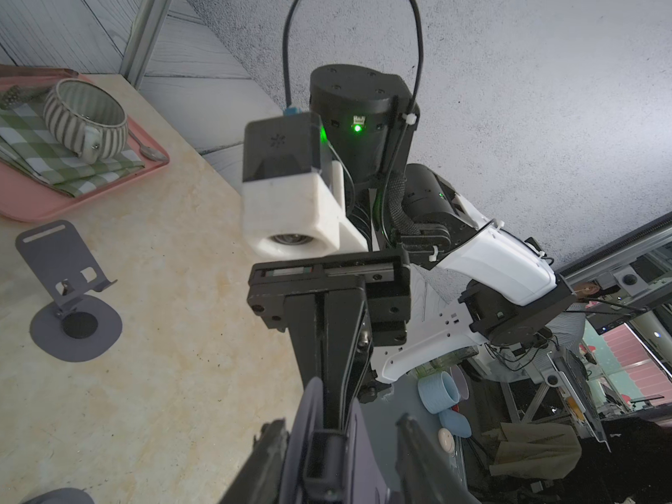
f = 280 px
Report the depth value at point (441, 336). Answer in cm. approximately 42.9 centimeters
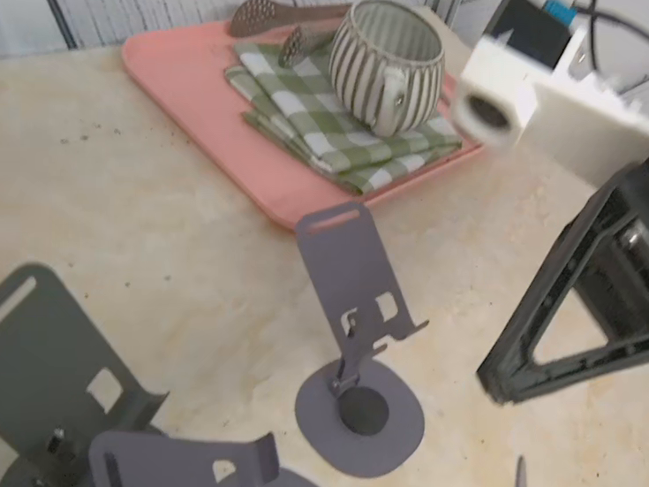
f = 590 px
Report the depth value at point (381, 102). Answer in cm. approximately 52.8 centimeters
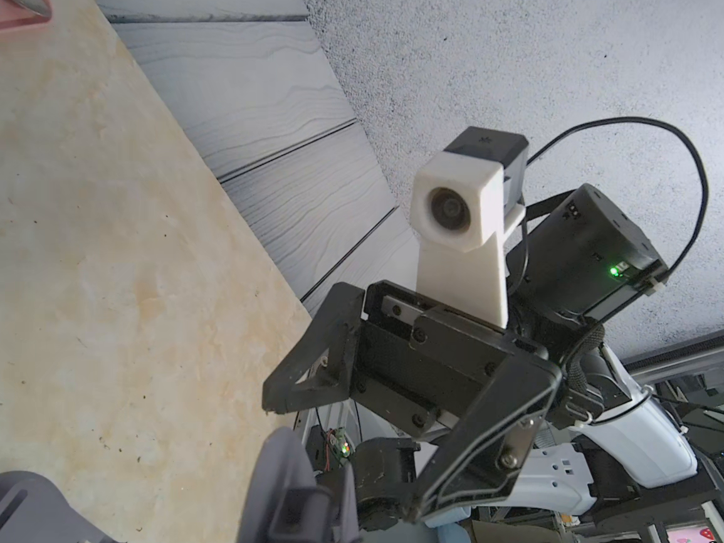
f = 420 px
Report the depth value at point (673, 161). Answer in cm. approximately 58.1 centimeters
